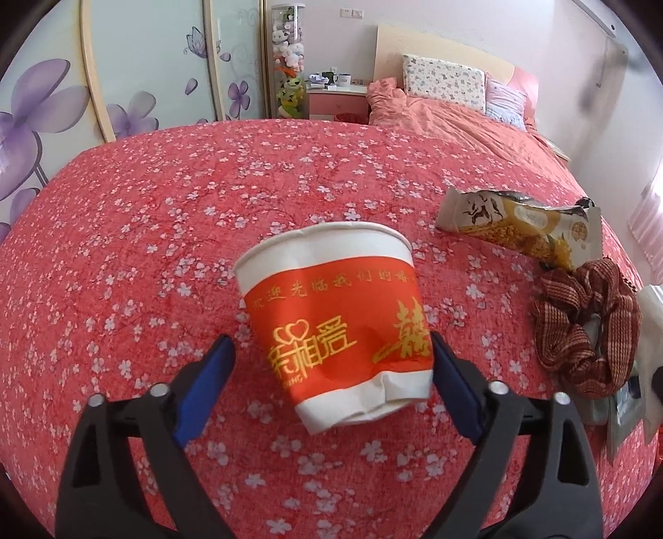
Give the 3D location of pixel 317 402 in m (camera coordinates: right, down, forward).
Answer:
(-0.005, 0.046, 0.081)

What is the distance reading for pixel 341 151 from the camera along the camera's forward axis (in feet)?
0.868

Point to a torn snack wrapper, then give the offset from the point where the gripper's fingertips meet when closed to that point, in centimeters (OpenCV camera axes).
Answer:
(518, 232), offset (13.9, -6.3, 1.9)

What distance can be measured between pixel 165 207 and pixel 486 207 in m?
0.274

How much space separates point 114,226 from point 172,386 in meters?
0.215

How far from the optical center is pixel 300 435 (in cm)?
10.2

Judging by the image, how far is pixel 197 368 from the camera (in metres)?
0.081

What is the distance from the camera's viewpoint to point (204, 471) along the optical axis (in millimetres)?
84

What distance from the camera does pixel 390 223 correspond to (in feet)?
0.626

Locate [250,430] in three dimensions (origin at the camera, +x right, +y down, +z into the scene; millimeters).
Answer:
(-38, 76, 101)

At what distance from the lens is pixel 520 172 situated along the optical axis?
0.955 feet

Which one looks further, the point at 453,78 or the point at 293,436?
the point at 453,78

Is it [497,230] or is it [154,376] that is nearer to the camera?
[154,376]

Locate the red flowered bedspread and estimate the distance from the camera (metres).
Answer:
(166, 207), 0.199 metres

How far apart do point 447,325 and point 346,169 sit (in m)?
0.174

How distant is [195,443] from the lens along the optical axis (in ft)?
0.303

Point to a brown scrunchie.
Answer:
(589, 332)

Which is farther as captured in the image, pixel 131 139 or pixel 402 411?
pixel 131 139

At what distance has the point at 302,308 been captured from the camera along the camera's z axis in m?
0.091

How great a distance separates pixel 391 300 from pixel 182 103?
1316 mm
